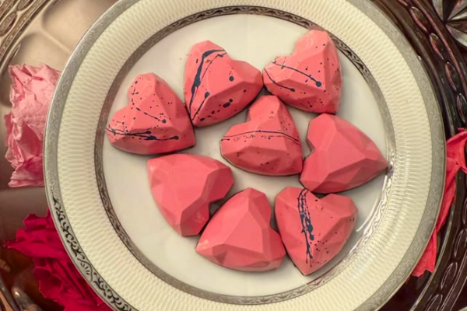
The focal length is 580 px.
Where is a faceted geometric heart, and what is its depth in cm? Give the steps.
Location: (243, 235)
Edges: (234, 195), (251, 270)
Apparent size = √((251 - 234)² + (270 - 195)²) = 77 px
Physical size ≈ 4.5 cm
Depth = focal length · physical size / apparent size = 580 · 4.5 / 77 = 33.9 cm
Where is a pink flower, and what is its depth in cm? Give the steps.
Location: (28, 120)
Edges: (22, 186), (34, 68)
Apparent size = √((34 - 22)² + (186 - 68)²) = 119 px
Physical size ≈ 7.5 cm
Depth = focal length · physical size / apparent size = 580 · 7.5 / 119 = 36.6 cm
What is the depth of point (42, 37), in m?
0.393
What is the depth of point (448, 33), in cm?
39.6
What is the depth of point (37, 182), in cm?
38.0
